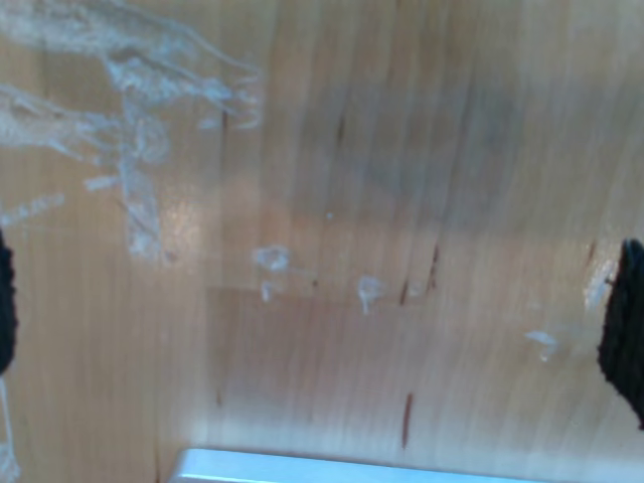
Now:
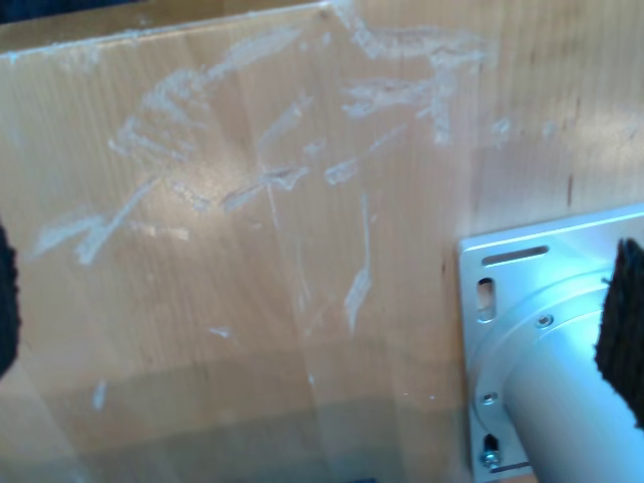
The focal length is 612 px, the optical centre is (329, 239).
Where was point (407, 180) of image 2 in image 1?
[74, 309]
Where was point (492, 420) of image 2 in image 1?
out of view
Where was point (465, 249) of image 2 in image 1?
[183, 471]
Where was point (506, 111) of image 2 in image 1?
[281, 230]
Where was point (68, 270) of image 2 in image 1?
out of view
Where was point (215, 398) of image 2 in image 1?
out of view
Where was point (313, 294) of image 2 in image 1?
out of view
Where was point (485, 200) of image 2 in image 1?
[237, 390]
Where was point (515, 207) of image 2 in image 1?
[298, 420]
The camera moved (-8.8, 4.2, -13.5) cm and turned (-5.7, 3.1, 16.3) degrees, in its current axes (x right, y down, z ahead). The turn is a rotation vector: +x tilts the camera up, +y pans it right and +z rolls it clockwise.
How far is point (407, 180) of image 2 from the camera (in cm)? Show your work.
In image 1: (74, 309)
Lens distortion: small
Corrected for the turn = (74, 309) rotated by (5.7, -3.1, -16.3) degrees = (60, 324)
Disparity in x = 60 - 407 = -347 px
Pixels from centre = 60 - 329 = -269 px
Depth = (focal length * move right - pixels from centre * move ahead) / disparity = (612 * (-8.8) - (-269) * (-13.5)) / (-347) = (-5385.6 - 3631.5) / (-347) = -9017.1 / (-347) = 26.0 cm
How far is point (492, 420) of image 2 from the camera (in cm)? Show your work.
In image 1: out of view, so can't triangulate
Depth by eye ≈ 33.1 cm
